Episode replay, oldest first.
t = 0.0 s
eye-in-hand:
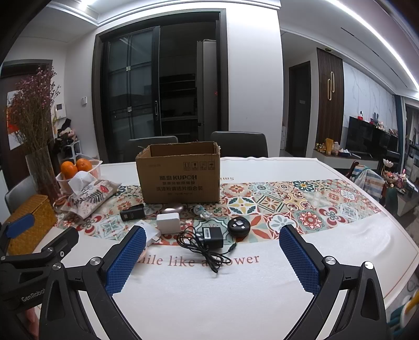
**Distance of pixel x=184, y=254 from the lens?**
The distance between the lens and pixel x=184, y=254 is 0.303 m.

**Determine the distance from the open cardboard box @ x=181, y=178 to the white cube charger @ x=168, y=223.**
The distance from the open cardboard box @ x=181, y=178 to the white cube charger @ x=168, y=223 is 0.132 m.

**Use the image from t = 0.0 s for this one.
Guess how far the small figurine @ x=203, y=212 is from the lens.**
The z-distance from the camera to the small figurine @ x=203, y=212 is 0.405 m.

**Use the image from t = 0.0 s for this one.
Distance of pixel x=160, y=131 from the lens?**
The photo places pixel x=160, y=131 at a depth of 1.650 m.

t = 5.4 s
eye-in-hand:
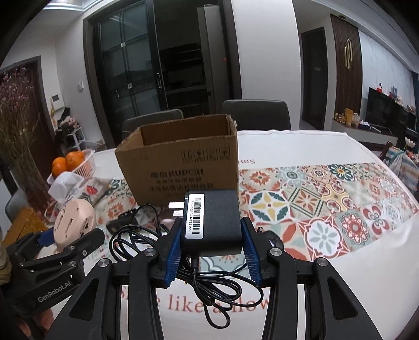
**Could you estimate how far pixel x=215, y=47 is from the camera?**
Pixel x=215, y=47 sits 1.177 m from the camera.

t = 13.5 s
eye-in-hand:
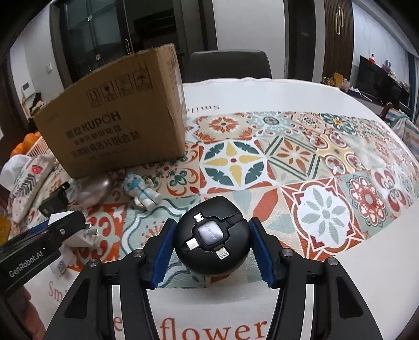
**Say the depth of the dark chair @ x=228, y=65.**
The z-distance from the camera to the dark chair @ x=228, y=65 is 0.587 m.

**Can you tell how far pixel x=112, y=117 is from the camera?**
Measured from the camera, pixel x=112, y=117 is 0.153 m away.

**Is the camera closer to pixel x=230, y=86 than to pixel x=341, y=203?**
no

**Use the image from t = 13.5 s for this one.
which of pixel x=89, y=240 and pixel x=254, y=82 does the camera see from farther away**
Of pixel x=89, y=240 and pixel x=254, y=82, the more remote from the camera is pixel x=254, y=82.

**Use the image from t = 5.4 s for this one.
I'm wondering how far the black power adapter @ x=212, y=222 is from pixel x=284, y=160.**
As the crow flies, pixel x=284, y=160 to the black power adapter @ x=212, y=222 is 0.420 m.

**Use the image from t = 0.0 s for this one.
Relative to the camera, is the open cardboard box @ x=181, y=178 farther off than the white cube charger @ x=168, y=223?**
yes

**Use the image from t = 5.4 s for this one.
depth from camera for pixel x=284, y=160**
In camera coordinates, pixel x=284, y=160 has a depth of 0.451 m.

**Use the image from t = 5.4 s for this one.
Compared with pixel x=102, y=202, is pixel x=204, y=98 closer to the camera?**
no

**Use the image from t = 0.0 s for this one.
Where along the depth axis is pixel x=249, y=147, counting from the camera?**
The depth at pixel x=249, y=147 is 0.994 m.

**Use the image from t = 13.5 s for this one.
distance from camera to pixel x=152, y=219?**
The estimated depth of pixel x=152, y=219 from the camera is 0.163 m.

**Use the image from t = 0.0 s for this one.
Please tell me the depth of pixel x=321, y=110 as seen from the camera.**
The z-distance from the camera to pixel x=321, y=110 is 2.119 m.

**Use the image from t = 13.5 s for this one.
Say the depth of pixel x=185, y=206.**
The distance from the camera to pixel x=185, y=206 is 0.171 m.

